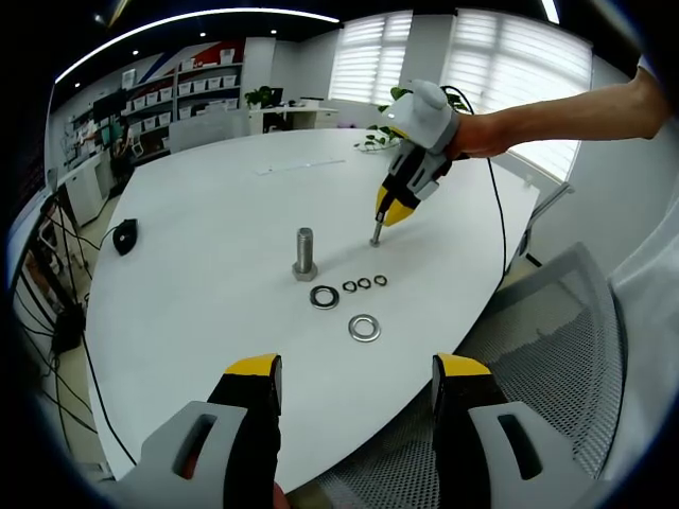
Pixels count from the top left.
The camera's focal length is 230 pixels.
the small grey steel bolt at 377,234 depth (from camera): 347mm.
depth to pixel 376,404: 179mm.
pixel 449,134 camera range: 218mm.
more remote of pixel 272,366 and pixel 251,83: Pixel 251,83.
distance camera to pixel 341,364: 208mm.
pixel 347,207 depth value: 447mm.
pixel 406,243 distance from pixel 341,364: 243mm.
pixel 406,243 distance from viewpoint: 380mm.
